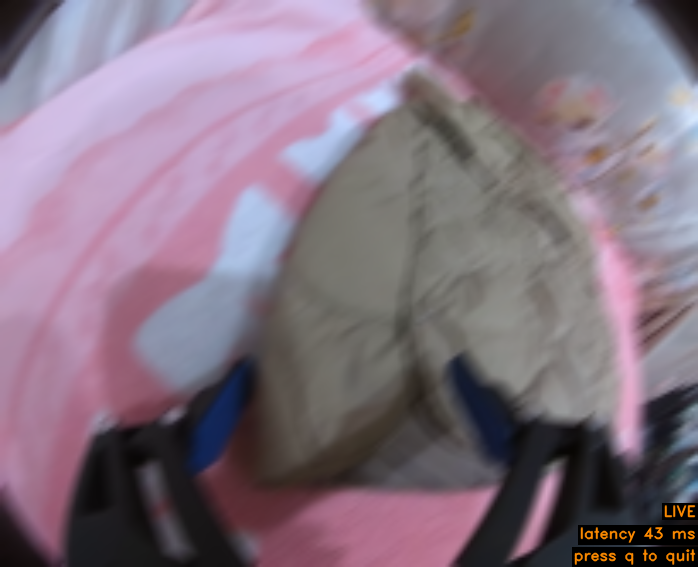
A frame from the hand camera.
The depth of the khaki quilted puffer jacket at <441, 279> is 6 inches.
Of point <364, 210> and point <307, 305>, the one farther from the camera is point <364, 210>.
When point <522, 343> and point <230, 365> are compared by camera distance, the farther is point <522, 343>.
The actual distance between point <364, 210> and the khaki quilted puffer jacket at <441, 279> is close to 2 inches.
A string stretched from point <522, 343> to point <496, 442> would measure 4 inches.
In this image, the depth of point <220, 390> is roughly 3 inches.
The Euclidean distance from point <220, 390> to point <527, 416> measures 4 inches.
